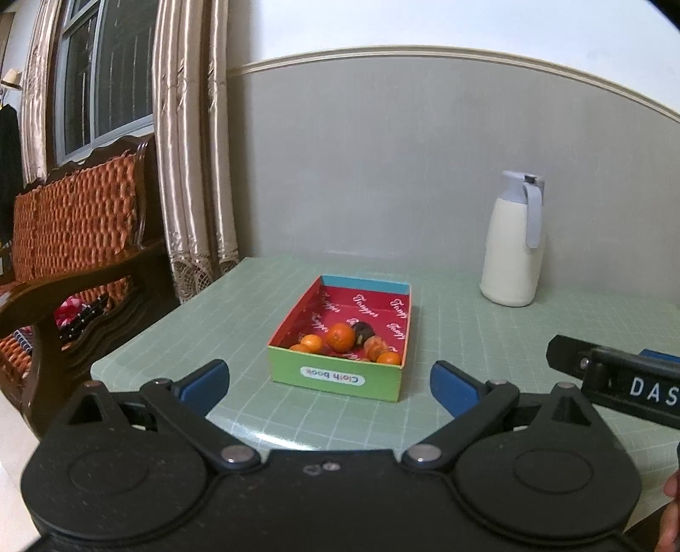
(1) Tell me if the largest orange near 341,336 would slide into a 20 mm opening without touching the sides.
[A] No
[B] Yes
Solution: A
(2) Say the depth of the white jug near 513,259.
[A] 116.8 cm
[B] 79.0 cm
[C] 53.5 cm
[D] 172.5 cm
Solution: C
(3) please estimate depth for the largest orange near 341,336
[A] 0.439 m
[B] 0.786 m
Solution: A
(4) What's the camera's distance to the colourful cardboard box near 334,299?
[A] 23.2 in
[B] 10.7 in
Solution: A
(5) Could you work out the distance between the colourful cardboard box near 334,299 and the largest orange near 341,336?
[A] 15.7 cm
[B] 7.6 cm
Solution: A
